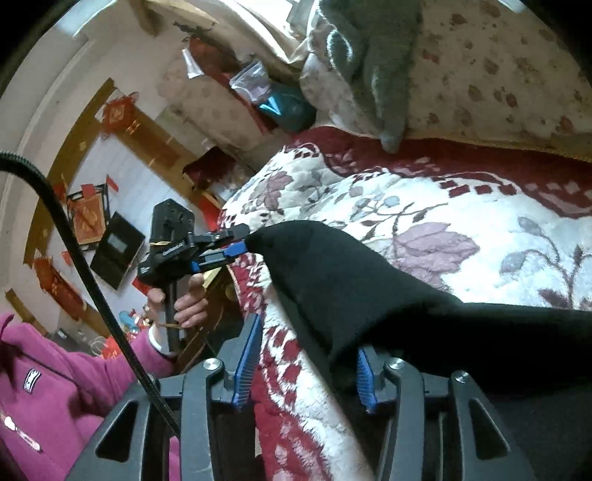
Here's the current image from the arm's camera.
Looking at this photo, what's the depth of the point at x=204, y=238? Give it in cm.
Approximately 25.0 cm.
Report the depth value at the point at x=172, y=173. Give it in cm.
Roughly 169.9 cm.
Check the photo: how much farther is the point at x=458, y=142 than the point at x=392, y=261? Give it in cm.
Estimated 6.3 cm.
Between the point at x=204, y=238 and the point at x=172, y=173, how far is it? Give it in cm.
About 192.2 cm, straight-line.
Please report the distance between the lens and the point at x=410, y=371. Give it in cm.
6.9 cm from the camera.
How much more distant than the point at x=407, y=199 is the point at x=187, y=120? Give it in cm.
By about 121.2 cm.
